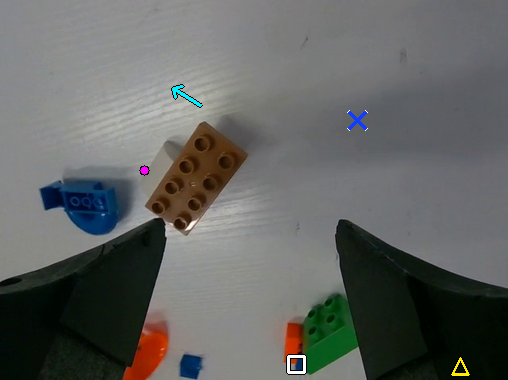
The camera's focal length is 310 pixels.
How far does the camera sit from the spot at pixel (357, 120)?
182 mm

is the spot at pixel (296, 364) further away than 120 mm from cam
yes

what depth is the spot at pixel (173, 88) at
188 mm

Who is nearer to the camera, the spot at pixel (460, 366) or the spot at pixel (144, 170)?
the spot at pixel (460, 366)

